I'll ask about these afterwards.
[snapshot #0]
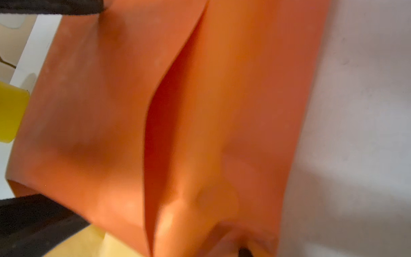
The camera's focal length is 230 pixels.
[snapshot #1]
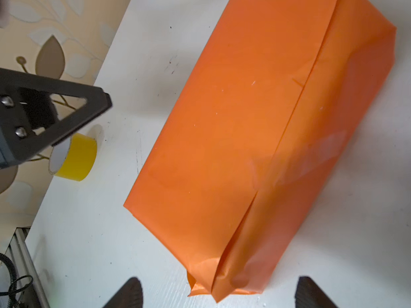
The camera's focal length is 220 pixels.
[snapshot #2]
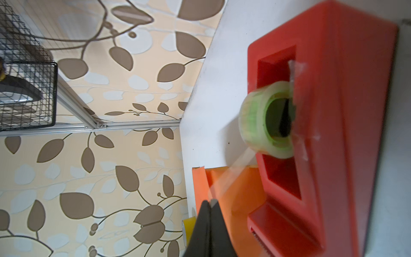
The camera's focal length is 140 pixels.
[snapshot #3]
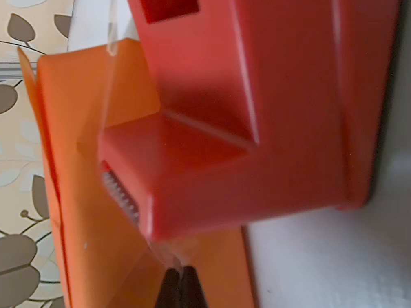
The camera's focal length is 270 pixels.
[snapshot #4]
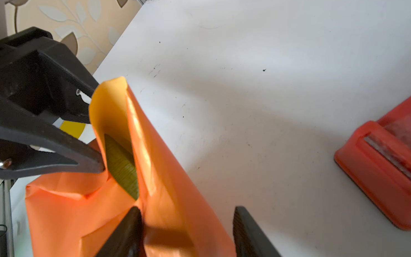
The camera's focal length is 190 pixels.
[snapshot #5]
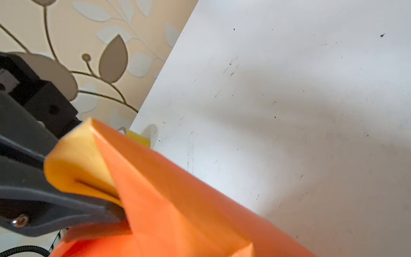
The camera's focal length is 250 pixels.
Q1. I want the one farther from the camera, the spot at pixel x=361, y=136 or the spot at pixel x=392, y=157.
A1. The spot at pixel x=361, y=136.

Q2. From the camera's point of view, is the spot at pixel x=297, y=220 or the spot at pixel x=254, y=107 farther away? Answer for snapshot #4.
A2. The spot at pixel x=254, y=107.

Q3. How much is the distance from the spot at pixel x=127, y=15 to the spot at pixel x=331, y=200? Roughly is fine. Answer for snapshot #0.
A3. 11 centimetres.

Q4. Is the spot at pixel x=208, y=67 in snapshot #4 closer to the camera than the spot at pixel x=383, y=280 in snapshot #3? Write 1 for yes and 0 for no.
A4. 0

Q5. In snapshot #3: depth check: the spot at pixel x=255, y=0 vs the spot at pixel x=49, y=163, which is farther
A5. The spot at pixel x=49, y=163.

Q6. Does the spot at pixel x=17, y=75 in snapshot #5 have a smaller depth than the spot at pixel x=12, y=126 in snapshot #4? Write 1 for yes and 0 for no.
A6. 0

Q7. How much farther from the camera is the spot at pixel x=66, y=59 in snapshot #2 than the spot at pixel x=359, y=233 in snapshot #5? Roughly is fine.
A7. 20 centimetres.

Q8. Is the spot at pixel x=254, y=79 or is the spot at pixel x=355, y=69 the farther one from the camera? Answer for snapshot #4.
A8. The spot at pixel x=254, y=79.

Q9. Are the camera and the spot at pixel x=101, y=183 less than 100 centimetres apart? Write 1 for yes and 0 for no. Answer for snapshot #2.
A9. 1

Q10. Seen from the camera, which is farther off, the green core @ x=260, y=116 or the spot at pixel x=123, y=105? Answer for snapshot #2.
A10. The spot at pixel x=123, y=105.

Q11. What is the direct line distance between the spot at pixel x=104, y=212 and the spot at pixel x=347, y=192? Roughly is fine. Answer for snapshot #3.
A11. 8 centimetres.

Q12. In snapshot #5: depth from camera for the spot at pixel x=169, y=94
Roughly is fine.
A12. 58 centimetres.

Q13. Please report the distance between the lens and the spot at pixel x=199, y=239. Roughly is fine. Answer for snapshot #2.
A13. 7 centimetres.

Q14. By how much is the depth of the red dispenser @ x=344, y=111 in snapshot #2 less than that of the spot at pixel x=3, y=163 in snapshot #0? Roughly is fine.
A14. 30 centimetres.

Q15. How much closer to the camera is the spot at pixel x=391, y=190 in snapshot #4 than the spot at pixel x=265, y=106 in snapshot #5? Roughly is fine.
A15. 18 centimetres.

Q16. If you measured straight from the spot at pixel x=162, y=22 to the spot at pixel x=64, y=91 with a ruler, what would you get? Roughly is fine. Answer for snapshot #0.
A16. 6 centimetres.

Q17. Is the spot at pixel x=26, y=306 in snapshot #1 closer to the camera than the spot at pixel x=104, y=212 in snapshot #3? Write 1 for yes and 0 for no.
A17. 0

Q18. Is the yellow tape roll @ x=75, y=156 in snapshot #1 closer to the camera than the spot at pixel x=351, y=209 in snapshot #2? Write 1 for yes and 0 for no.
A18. 0

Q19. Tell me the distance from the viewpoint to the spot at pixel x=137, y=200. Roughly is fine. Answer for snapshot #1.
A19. 21 centimetres.

